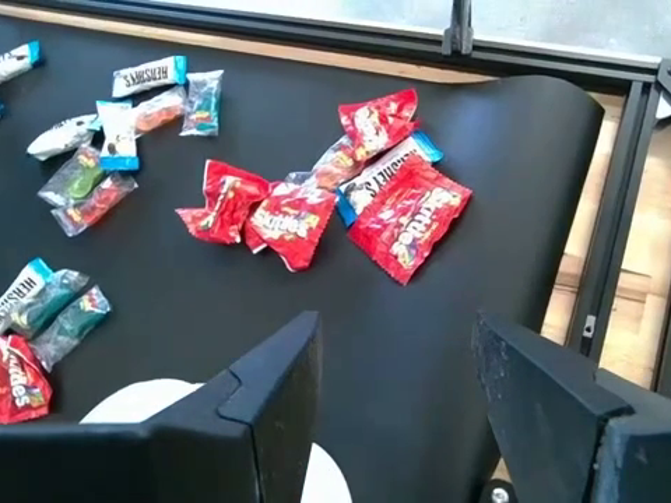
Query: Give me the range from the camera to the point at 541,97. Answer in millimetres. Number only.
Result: 339
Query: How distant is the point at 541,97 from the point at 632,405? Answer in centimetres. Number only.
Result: 33.5
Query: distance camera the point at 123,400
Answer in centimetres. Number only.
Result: 24.0
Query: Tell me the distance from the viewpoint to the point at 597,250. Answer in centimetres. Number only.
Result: 29.6
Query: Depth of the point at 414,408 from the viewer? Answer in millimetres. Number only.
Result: 292
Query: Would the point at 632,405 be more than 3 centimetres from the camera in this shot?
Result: Yes.
